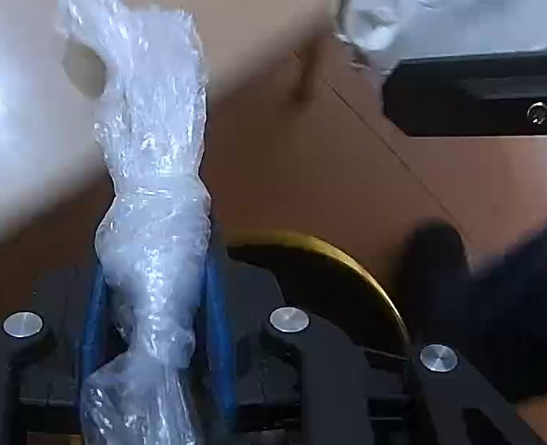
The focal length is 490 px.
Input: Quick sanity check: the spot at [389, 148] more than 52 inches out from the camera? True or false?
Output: False.
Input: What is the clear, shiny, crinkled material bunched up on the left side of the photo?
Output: It is clear plastic wrap.
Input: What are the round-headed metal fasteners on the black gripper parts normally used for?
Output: Holding parts together
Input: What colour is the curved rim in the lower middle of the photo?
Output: The curved rim is yellow.
